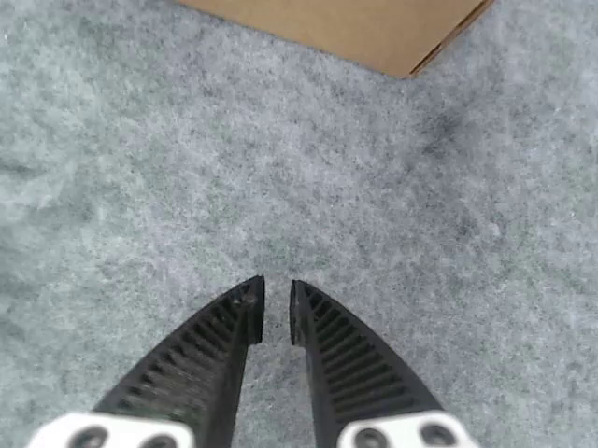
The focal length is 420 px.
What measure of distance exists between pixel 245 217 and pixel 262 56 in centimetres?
8.0

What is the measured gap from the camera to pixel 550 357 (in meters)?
0.23

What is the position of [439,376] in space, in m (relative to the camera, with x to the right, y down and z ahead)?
(0.073, 0.079, 0.214)

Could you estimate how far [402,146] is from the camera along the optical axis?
0.22 metres

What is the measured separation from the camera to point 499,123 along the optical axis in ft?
0.76

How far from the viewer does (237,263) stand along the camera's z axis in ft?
0.66

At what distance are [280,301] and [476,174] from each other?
12.4 centimetres

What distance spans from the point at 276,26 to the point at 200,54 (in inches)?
1.51

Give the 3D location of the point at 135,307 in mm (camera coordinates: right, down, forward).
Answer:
(-71, 40, 191)

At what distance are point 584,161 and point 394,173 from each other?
0.11 m

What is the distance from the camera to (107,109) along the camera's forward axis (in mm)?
195

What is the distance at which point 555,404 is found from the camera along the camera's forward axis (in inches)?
8.86

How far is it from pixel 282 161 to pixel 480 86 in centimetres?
11.7

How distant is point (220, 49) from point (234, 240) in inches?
3.63

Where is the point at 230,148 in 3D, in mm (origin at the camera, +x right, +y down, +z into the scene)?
(-31, -34, 204)

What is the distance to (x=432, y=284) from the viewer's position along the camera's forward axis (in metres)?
0.22

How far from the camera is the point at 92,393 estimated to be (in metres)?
0.18

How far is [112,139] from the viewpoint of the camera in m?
0.20
